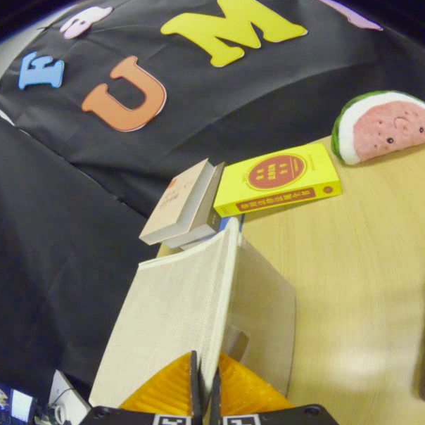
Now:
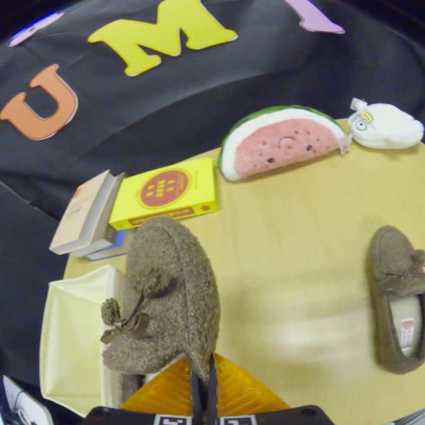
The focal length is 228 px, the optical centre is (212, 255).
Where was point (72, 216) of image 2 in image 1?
[168, 203]
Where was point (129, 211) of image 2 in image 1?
[237, 194]
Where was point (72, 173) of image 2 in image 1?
[164, 166]
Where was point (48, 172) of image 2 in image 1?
[138, 165]
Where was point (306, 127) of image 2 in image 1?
[412, 109]
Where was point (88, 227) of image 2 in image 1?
[187, 212]
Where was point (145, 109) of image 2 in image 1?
[240, 99]
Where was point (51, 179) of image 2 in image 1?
[139, 173]
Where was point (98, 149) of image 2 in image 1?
[192, 141]
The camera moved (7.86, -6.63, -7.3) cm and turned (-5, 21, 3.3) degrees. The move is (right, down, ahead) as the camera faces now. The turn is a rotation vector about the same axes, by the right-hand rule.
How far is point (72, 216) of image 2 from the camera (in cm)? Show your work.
In image 1: (168, 203)
Lens distortion: too large to triangulate
Depth by eye ≈ 55.5 cm
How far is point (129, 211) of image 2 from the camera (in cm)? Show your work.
In image 1: (237, 194)
Lens distortion: too large to triangulate
Depth by eye ≈ 50.8 cm
